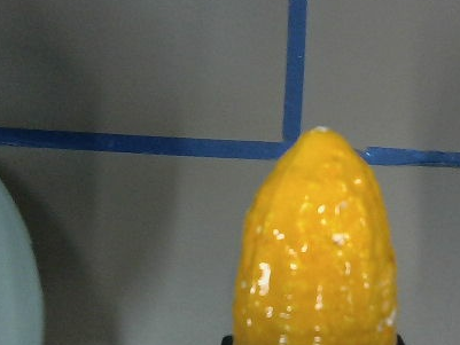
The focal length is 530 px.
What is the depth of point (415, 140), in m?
0.29
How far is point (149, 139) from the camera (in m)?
0.29
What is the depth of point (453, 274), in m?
0.29
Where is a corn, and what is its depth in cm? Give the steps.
Position in the image: (316, 283)
Opposite edges: (235, 289), (395, 289)
Apparent size = 395 - 235 = 160 px
Physical size: about 3.7 cm
Depth = focal length * physical size / apparent size = 530 * 3.7 / 160 = 12.3 cm
